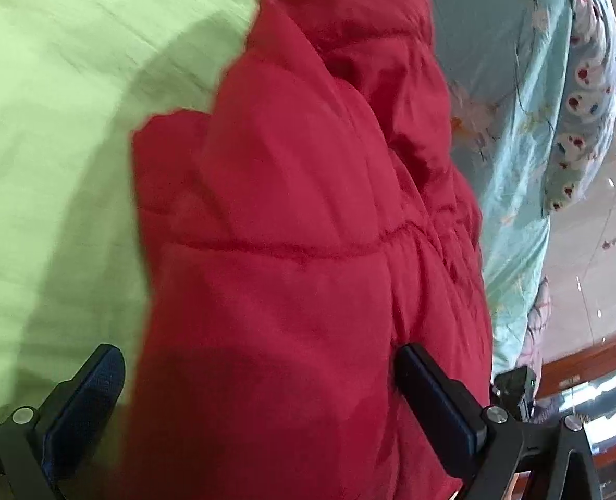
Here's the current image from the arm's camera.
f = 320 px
At what distance from the camera does the spot at (99, 276) appear? (in cm)
8.2
i need the depth for the spot at (11, 300)
(in cm)
5.6
As seen in the photo, which lies farther from the camera: the spot at (148, 287) or the spot at (489, 177)?
spot at (489, 177)
From this vantage point, how far off is the spot at (158, 41)? (in cm)
11.1
What's the depth to the spot at (82, 174)? (in cm)
8.1
At what distance from the camera does the spot at (172, 39) appear? (in cm)
11.7
What's the as-the-crow-flies distance from the spot at (148, 287) to the spot at (82, 174)? (in cm)
4.4
